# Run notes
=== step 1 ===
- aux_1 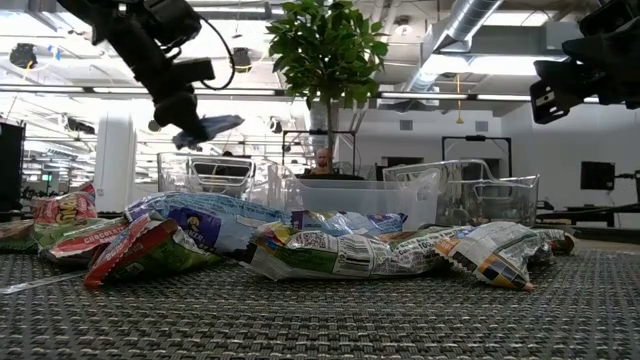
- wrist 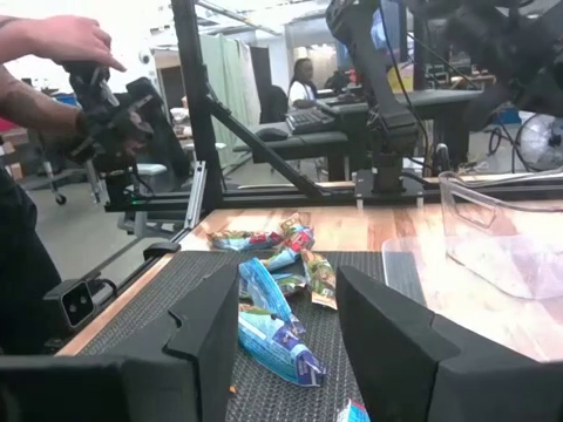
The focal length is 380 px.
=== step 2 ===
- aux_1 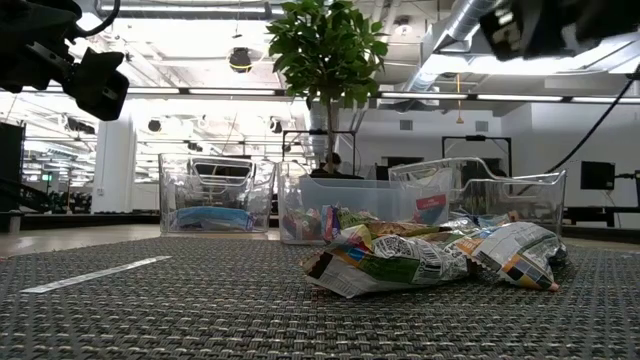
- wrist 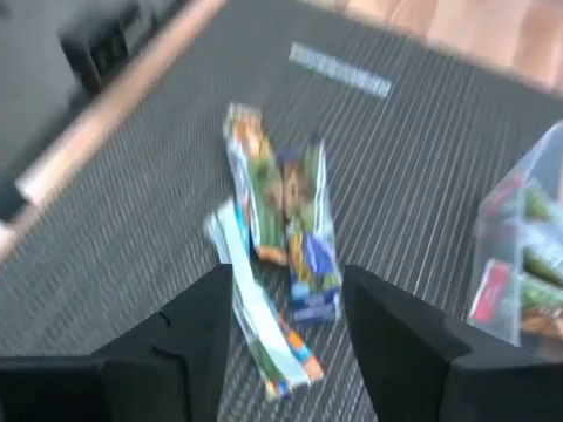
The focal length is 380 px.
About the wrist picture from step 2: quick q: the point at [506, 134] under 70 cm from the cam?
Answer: Yes
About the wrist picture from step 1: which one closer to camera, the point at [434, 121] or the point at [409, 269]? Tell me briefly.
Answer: Going with the point at [409, 269].
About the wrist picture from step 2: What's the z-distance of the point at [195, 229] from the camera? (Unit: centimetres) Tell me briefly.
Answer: About 28.3 cm from the camera.
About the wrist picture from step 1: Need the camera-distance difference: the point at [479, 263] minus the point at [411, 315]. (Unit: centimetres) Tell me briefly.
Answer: Close to 43.0 cm.
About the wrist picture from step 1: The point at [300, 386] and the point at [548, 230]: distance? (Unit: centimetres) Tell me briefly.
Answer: Straight line: 46.5 cm.
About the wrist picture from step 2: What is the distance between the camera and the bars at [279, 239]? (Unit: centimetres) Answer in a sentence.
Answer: It's roughly 26.0 cm from the lens.
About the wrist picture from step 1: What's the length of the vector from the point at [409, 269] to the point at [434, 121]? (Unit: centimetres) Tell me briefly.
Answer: Approximately 89.1 cm.
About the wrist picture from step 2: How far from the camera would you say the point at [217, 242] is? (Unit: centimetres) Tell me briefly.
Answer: Maybe 26.9 cm.
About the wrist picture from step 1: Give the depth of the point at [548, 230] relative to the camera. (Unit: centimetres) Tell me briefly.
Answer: Maybe 58.3 cm.
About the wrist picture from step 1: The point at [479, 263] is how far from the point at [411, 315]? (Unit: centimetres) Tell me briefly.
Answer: Roughly 48.8 cm in a straight line.
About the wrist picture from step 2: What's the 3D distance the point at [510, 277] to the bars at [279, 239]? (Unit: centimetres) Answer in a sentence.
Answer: The distance is about 15.2 cm.
